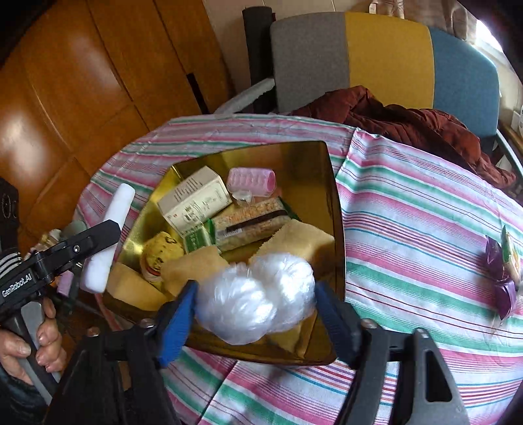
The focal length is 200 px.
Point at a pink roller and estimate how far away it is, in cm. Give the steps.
Location: (251, 180)
Endpoints: (226, 185), (275, 188)
Apparent size = √((275 − 226)² + (188 − 185)²) = 49 px
Physical size ≈ 7.2 cm
Distance = focal length × physical size / apparent size = 200 × 7.2 / 49 = 29.4 cm
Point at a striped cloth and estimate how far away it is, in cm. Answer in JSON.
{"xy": [424, 212], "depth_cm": 21.3}
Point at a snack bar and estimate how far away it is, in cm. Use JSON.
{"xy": [251, 224], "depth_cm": 24.2}
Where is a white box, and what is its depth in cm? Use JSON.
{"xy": [192, 199], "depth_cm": 26.3}
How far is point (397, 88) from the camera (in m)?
0.511
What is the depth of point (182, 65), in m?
0.819
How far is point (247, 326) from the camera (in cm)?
8.7
